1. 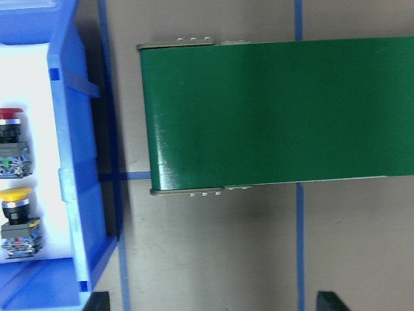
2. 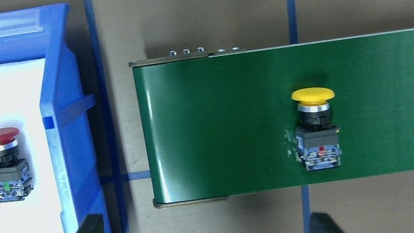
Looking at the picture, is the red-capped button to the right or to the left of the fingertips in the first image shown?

left

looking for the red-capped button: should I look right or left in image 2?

left

